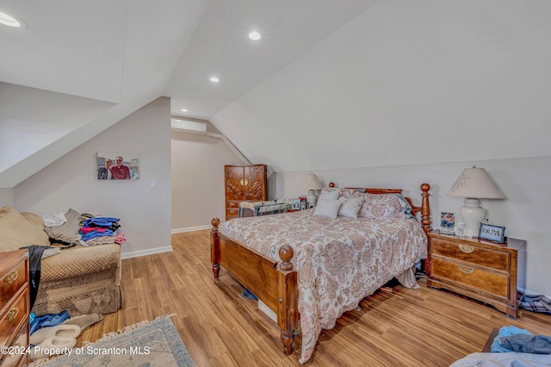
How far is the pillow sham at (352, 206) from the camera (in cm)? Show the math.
Edge pixels: (339, 199), (363, 199)
Real size ≈ 33.4 cm
Apparent size = 363 − 339 = 24 px
Focal length ≈ 230 px
Depth = focal length × real size / apparent size = 230 × 33.4 / 24 = 320.1 cm
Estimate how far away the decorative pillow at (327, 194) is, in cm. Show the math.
Edge pixels: (319, 194), (340, 193)
Real size ≈ 32.2 cm
Apparent size = √((340 − 319)² + (194 − 193)²) = 21 px
Depth = focal length × real size / apparent size = 230 × 32.2 / 21 = 352.7 cm
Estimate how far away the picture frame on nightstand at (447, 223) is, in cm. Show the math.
Edge pixels: (447, 212), (447, 234)
Real size ≈ 26.9 cm
Apparent size = 234 − 212 = 22 px
Depth = focal length × real size / apparent size = 230 × 26.9 / 22 = 281.2 cm
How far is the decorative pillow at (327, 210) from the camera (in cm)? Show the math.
Edge pixels: (314, 209), (339, 209)
Real size ≈ 34.7 cm
Apparent size = 339 − 314 = 25 px
Depth = focal length × real size / apparent size = 230 × 34.7 / 25 = 319.2 cm
